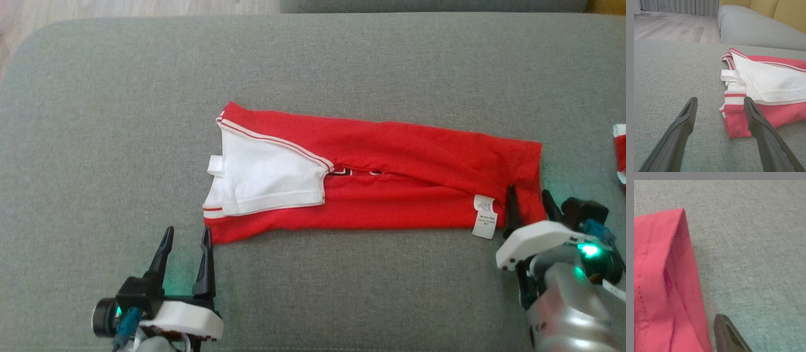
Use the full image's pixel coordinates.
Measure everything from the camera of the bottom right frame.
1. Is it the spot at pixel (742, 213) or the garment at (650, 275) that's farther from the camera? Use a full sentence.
Depth comparison of the spot at pixel (742, 213) and the garment at (650, 275): the farther is the spot at pixel (742, 213).
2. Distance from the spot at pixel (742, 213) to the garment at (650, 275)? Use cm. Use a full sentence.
The spot at pixel (742, 213) lies at a distance from the garment at (650, 275) of about 9.1 cm.
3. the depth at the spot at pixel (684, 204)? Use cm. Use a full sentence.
Seen from the camera, the spot at pixel (684, 204) lies at a depth of 16.5 cm.
